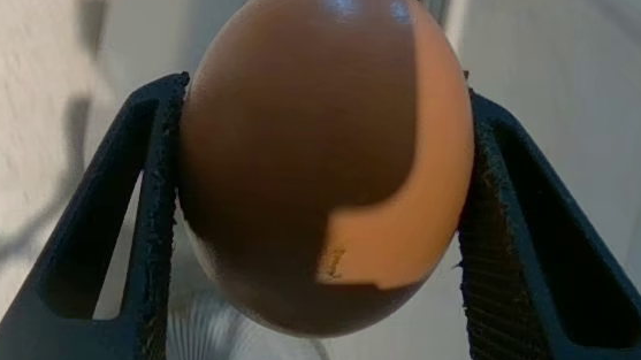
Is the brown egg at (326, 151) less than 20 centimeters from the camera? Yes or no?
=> yes
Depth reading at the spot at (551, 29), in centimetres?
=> 57.3
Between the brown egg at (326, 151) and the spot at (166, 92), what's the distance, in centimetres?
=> 3.6
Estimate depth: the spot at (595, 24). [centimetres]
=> 59.7
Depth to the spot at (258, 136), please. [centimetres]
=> 10.0
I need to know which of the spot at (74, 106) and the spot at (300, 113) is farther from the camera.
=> spot at (74, 106)
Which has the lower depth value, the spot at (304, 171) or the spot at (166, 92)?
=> spot at (304, 171)
